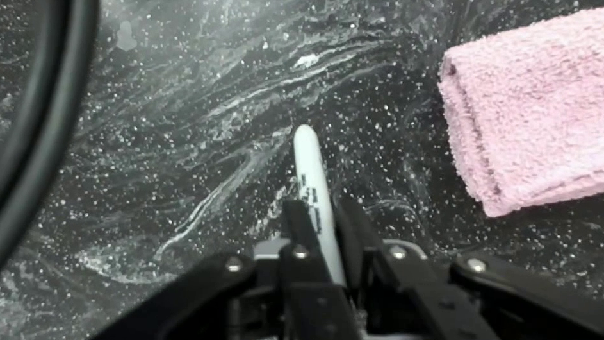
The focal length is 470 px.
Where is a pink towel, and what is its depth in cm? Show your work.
Position in the image: (540, 82)
Edges: (533, 24), (572, 198)
Apparent size = √((572 - 533)² + (198 - 24)²) = 178 px
Real size ≈ 7.7 cm
Distance from the camera = focal length · real size / apparent size = 470 · 7.7 / 178 = 20.3 cm
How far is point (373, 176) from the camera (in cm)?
23.8
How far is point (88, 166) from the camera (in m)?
0.273
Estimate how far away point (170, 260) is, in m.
0.264
